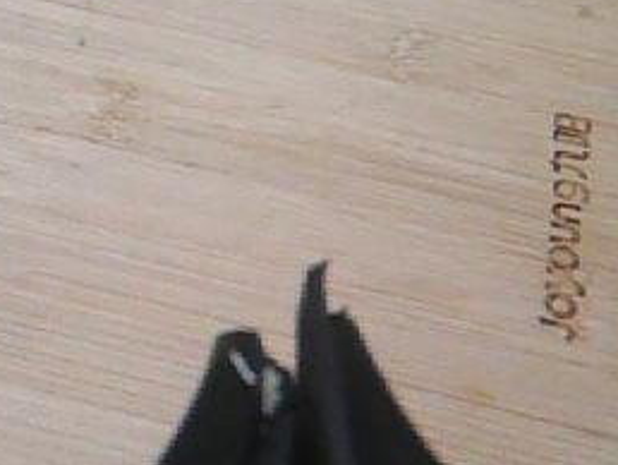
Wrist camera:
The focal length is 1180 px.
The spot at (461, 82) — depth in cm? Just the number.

32.1

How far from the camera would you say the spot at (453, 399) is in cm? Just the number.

26.6

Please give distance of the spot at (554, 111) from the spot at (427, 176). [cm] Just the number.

4.4

